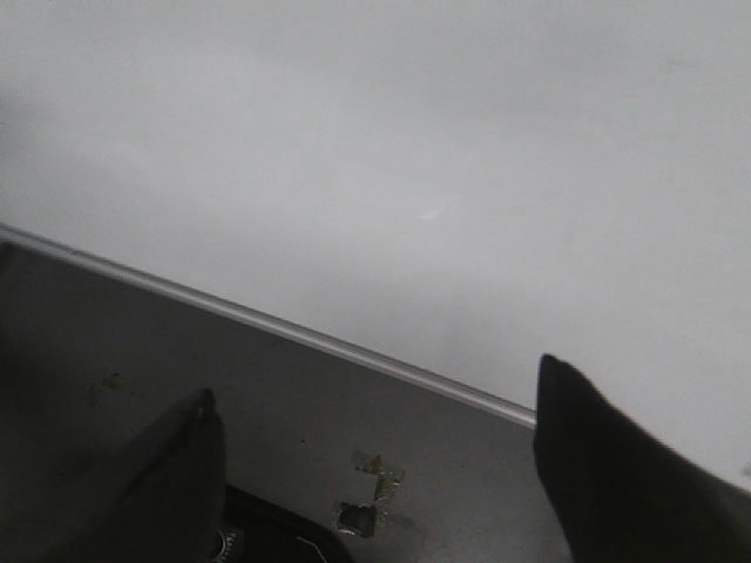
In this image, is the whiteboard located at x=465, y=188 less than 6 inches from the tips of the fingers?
No

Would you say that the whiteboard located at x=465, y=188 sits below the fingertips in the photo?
No

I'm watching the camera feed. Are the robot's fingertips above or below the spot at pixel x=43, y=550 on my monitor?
Above

